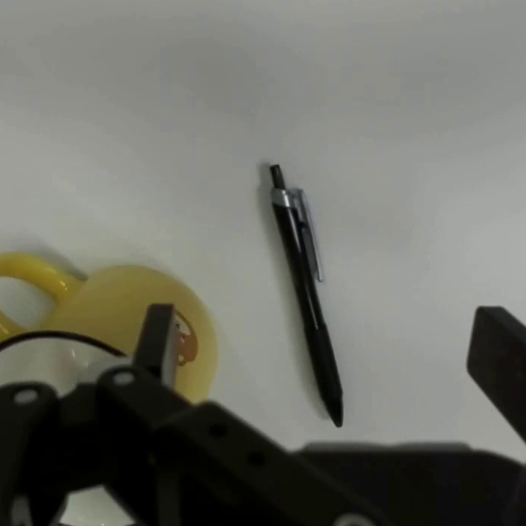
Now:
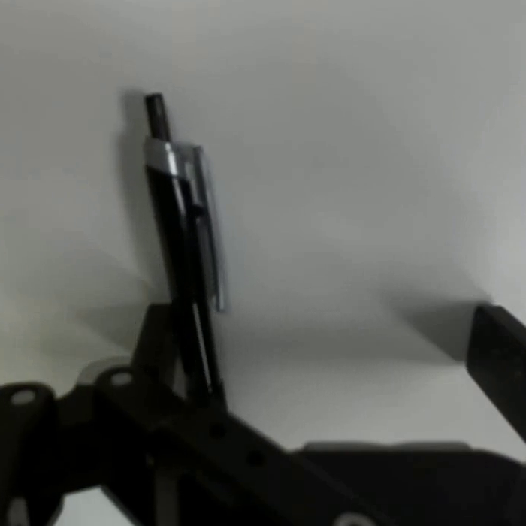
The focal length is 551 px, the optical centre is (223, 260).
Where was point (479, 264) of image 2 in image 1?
[491, 250]
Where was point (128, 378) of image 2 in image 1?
on the gripper
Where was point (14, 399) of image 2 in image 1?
on the gripper
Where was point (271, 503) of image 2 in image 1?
on the gripper
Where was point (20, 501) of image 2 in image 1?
on the gripper
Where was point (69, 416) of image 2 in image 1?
on the gripper
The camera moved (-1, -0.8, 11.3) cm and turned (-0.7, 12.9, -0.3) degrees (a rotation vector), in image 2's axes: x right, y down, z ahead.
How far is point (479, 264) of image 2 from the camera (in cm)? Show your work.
In image 1: (491, 250)
Lens distortion: small
With the camera's turn undone = (491, 250) rotated by (0.7, -12.9, 0.3) degrees = (351, 245)
Parallax in x = 351 - 479 = -128 px
Pixels from centre = 351 - 223 = 128 px
Depth = (focal length * move right - pixels from centre * move ahead) / parallax = (551 * (-1) - 128 * 11.3) / (-128) = (-551 - 1446.4) / (-128) = -1997.4 / (-128) = 15.6 cm
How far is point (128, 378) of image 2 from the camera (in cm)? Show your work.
In image 1: it moves with the camera, so can't triangulate
Depth by eye ≈ 11.5 cm
